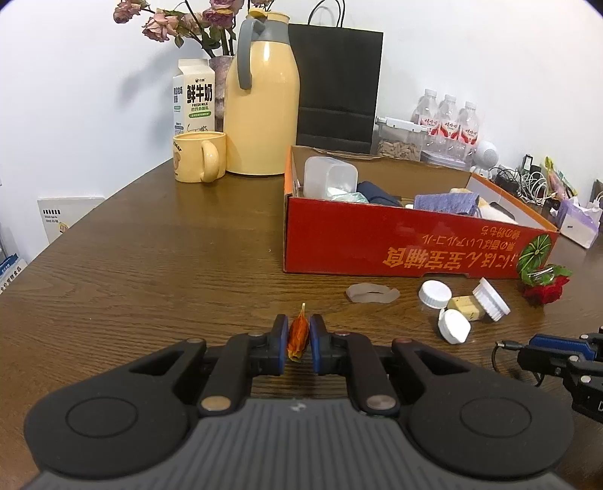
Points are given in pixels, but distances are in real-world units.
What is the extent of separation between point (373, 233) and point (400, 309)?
6.6cm

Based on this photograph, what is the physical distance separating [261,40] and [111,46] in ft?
1.878

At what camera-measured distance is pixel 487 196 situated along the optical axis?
37.6 centimetres

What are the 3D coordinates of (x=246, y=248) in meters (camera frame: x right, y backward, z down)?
(-0.053, -0.278, -0.004)

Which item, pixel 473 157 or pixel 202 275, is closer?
pixel 202 275

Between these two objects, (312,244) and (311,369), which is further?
(312,244)

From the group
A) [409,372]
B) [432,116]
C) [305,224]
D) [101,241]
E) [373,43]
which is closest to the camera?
[409,372]

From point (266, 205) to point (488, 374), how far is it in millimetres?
343

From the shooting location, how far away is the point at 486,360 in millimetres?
167

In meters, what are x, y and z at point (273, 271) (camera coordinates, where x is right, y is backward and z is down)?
(-0.023, -0.249, 0.017)

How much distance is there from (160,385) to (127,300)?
17.1cm

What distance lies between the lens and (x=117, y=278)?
217 millimetres

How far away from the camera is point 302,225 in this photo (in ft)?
0.716

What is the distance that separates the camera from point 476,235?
0.738 ft

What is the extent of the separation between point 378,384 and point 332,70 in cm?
61.2

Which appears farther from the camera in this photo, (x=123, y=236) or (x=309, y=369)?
(x=123, y=236)

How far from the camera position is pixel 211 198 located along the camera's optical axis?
0.386 m

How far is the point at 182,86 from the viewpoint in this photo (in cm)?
45.5

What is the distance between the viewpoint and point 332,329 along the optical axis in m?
0.193

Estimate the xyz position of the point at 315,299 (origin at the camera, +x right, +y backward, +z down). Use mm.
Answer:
(12, -220, 37)

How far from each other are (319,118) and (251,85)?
20.7 centimetres

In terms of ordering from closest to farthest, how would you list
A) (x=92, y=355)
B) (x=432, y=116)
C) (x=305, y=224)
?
(x=92, y=355) < (x=305, y=224) < (x=432, y=116)

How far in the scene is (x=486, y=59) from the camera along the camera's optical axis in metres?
0.521
